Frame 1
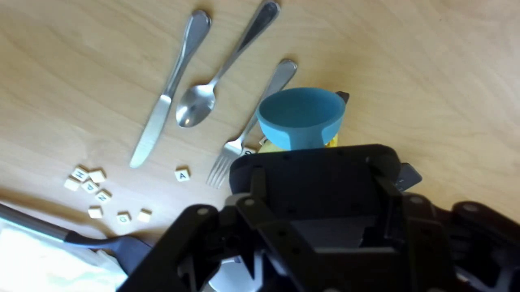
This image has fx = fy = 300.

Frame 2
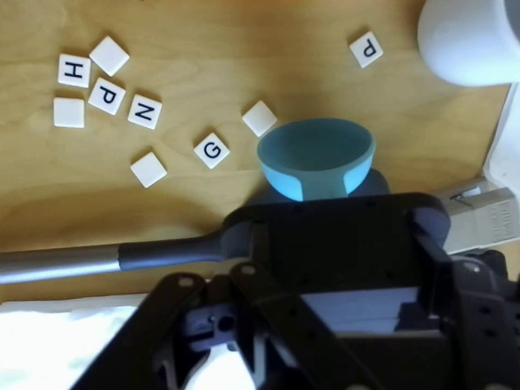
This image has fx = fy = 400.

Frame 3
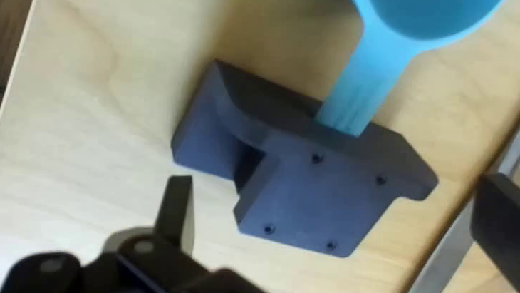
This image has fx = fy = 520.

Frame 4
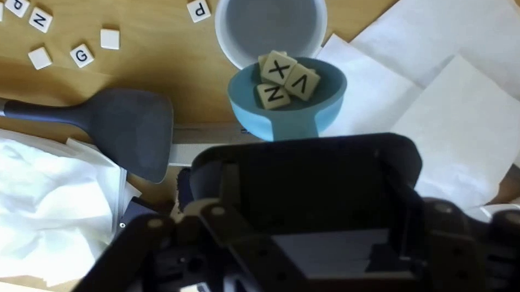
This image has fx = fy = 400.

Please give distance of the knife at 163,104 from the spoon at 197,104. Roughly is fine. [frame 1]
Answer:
About 49 mm
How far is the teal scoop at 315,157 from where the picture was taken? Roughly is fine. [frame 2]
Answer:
About 209 mm
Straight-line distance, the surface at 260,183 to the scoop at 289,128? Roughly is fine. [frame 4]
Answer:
About 59 mm
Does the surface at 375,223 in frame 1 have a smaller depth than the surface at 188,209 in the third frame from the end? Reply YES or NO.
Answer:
YES
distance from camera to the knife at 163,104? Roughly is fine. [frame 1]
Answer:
About 402 mm
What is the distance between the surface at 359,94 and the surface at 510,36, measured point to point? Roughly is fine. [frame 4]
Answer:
About 143 mm
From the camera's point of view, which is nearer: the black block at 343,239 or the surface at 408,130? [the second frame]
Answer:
The black block at 343,239
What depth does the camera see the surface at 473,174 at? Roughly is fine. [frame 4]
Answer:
About 395 mm
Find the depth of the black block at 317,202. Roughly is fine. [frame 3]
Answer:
About 195 mm
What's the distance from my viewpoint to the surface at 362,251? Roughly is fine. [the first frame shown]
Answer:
About 96 mm
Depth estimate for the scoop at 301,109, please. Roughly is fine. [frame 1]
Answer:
About 226 mm
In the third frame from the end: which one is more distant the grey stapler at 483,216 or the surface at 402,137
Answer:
The surface at 402,137
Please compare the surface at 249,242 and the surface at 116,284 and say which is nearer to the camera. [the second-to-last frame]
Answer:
The surface at 116,284
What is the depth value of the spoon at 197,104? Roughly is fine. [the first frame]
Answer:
About 394 mm
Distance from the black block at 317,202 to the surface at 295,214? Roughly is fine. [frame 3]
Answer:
About 9 mm
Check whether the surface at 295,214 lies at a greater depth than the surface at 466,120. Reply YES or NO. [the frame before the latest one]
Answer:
NO
